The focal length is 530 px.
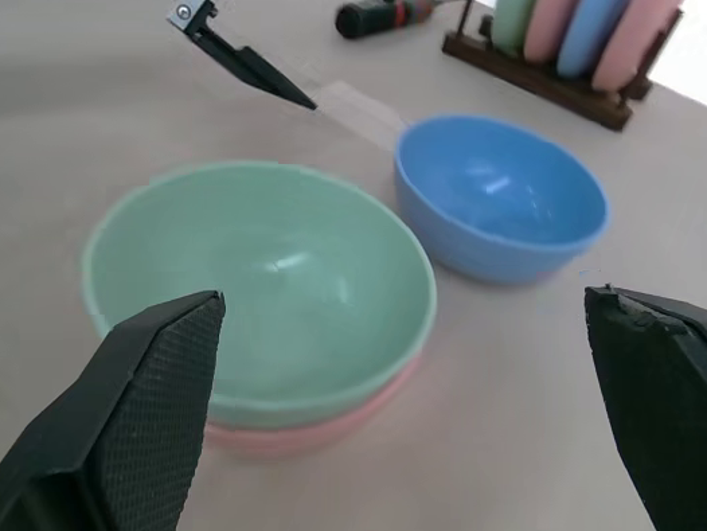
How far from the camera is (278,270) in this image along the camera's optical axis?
284 mm

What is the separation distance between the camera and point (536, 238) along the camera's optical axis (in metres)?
0.339

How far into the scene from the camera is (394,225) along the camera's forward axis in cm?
25.7

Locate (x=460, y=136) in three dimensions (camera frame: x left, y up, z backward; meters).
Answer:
(-0.073, 0.089, -0.362)

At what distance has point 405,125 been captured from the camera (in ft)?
1.458

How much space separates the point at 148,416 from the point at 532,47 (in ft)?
1.780

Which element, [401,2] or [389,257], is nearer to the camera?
[389,257]

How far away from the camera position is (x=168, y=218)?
9.42 inches

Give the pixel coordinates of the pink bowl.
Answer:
[299,432]

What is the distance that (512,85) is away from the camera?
553mm

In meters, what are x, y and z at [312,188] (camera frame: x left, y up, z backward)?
(0.020, 0.038, -0.266)

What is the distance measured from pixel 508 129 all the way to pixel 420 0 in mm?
304

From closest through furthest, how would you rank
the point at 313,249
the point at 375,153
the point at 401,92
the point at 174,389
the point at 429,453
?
the point at 174,389 → the point at 429,453 → the point at 313,249 → the point at 375,153 → the point at 401,92

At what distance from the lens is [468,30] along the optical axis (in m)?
0.639

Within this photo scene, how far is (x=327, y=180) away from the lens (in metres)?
0.263

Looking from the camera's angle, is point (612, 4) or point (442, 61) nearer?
point (612, 4)

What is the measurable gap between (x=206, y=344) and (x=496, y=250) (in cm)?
21.4

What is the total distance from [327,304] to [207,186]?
0.285 ft
